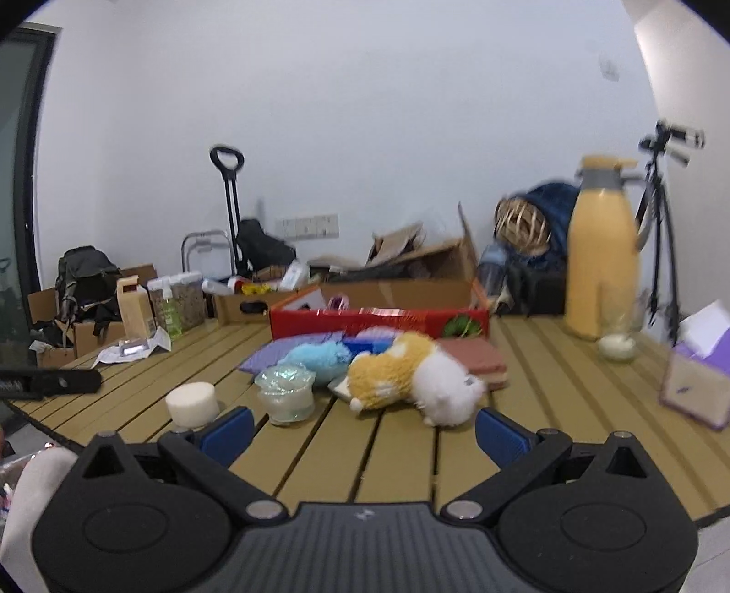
The red cardboard box at <379, 318> has a depth from the camera of 47 cm.
The distance from the camera to the orange-and-white plush toy at <411, 379> is 32 cm.
The estimated depth of the blue plush at <319, 359> from the camera is 36 cm.
The direct distance between point <204, 409> and the red cardboard box at <379, 318> works out to 26 cm.
Relative to the camera, the yellow thermos at <601, 256> sits at a depth of 44 cm.
In camera coordinates, the pink sponge block at <475, 361> has a depth of 37 cm.
Between point <257, 180> and point <391, 382>, the one that lies farther from the camera is point <257, 180>.
The camera is separated from point <341, 435> by 30 cm.
